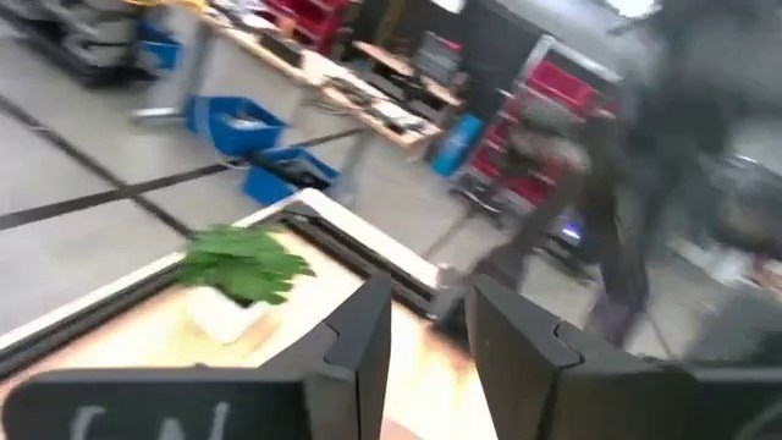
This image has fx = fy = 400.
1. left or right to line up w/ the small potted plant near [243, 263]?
left
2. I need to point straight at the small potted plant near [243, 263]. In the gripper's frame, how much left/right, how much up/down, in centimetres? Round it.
left by 16 cm and down by 12 cm
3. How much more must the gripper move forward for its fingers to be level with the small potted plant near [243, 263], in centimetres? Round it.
27 cm
